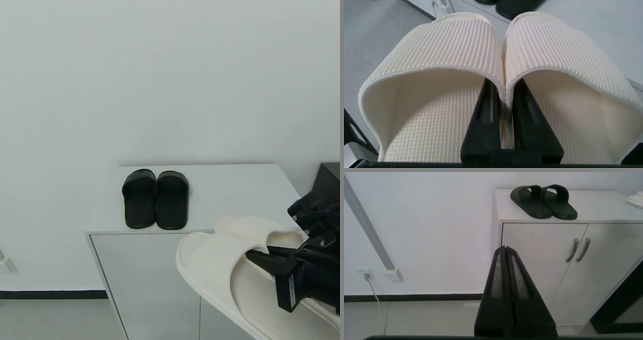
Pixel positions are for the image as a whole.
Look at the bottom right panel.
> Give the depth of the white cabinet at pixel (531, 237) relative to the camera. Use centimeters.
Roughly 40.1 centimeters from the viewpoint.
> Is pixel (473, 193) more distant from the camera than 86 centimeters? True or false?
false
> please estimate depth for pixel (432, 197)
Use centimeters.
Estimated at 57.6 centimeters.
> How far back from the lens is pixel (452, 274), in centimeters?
It's about 83.0 centimeters away.
